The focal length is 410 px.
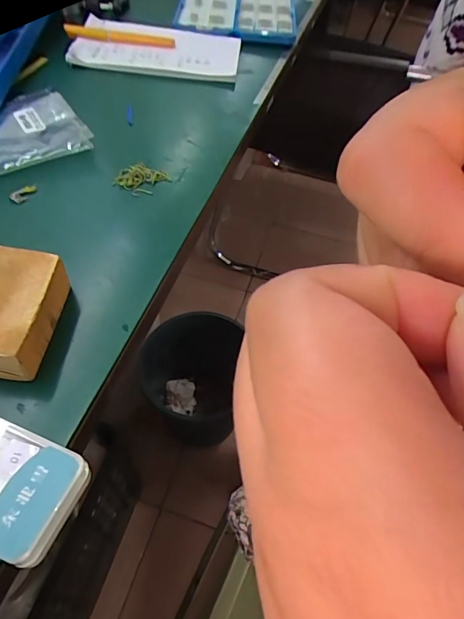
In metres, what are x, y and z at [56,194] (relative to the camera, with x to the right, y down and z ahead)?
(-0.159, -0.105, 0.374)

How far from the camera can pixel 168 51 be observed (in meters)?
0.547

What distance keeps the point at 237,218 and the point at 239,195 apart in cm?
7.3

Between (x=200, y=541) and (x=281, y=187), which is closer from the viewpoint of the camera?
(x=200, y=541)

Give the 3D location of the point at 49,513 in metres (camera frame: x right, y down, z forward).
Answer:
(-0.093, 0.104, 0.211)

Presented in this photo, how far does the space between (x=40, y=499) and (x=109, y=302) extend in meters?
0.145

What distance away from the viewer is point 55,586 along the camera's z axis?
55.8 cm

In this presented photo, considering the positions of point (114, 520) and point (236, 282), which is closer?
point (114, 520)

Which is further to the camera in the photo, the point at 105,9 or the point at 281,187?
the point at 281,187

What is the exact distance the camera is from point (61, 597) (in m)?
0.577

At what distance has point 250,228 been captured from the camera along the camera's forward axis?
1275 mm

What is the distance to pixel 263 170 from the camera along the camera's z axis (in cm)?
132.3

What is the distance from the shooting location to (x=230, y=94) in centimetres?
49.7

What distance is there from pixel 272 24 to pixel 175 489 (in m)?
0.842

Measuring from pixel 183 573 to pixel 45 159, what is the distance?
30.27 inches

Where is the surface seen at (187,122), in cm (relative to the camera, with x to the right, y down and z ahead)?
(-4.9, -20.6, 45.5)

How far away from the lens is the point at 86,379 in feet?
0.911

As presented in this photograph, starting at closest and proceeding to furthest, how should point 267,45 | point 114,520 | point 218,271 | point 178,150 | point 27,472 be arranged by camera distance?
point 27,472, point 178,150, point 267,45, point 114,520, point 218,271

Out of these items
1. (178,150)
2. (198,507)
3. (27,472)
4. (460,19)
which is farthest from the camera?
(198,507)

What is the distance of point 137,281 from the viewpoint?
1.083 ft

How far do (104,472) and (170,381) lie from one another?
29.6 cm

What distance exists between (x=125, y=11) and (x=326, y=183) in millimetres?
781

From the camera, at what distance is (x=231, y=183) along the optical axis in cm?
128.6
